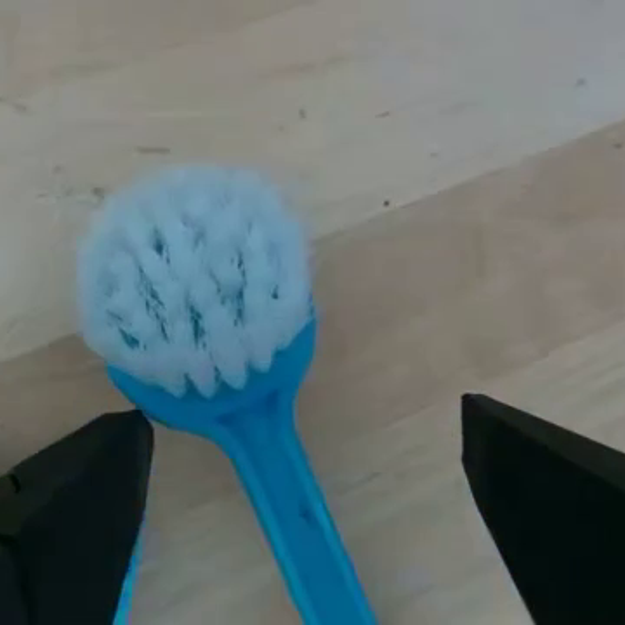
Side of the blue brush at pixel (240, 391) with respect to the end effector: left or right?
Left for the blue brush at pixel (240, 391).
